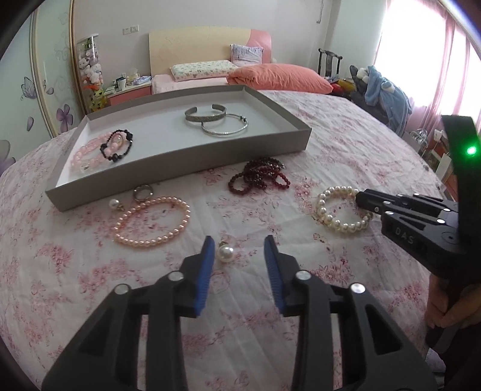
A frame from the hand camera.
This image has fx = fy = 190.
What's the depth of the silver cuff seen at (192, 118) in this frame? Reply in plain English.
The silver cuff seen at (192, 118) lies at roughly 25.5 centimetres from the camera.
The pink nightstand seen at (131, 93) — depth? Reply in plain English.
The scene depth at the pink nightstand seen at (131, 93) is 135.8 centimetres.
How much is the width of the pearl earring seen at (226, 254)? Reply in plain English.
The width across the pearl earring seen at (226, 254) works out to 1.4 centimetres.
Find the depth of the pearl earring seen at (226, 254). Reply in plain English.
The distance from the camera to the pearl earring seen at (226, 254) is 13.0 centimetres.
